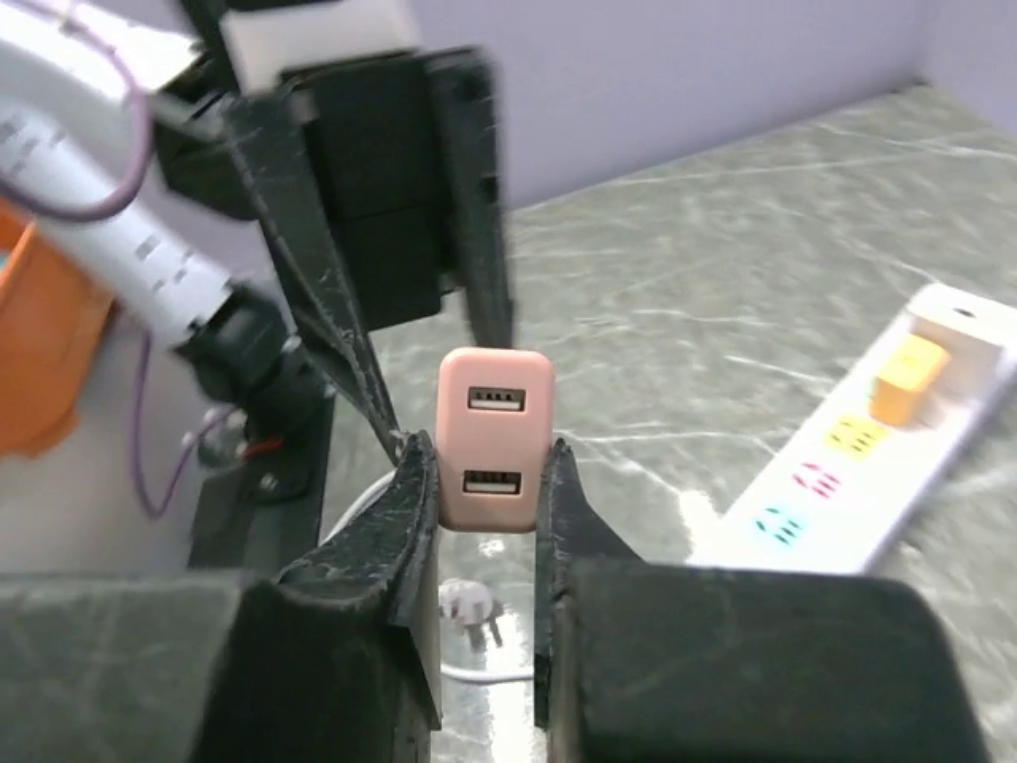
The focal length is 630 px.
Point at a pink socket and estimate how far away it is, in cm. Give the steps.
Location: (496, 393)
Opposite edges: (488, 530), (498, 350)
Apparent span = sqrt((498 - 488)**2 + (530 - 350)**2) = 180 px
Actual span ~ 3.9 cm
Depth = focal length * actual span / apparent span = 630 * 3.9 / 180 = 13.7 cm
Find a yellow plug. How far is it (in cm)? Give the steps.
Location: (906, 380)
Opposite edges: (881, 421), (929, 340)
Apparent span = sqrt((929 - 881)**2 + (421 - 340)**2) = 94 px
Actual span ~ 5.8 cm
Depth = focal length * actual span / apparent span = 630 * 5.8 / 94 = 38.9 cm
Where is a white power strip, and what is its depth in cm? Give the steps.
Location: (835, 496)
Opposite edges: (819, 408), (921, 496)
Apparent span = sqrt((921 - 819)**2 + (496 - 408)**2) = 135 px
Actual span ~ 8.3 cm
Depth = focal length * actual span / apparent span = 630 * 8.3 / 135 = 38.7 cm
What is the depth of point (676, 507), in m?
0.447
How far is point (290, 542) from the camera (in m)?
0.515
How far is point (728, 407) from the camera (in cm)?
49.0
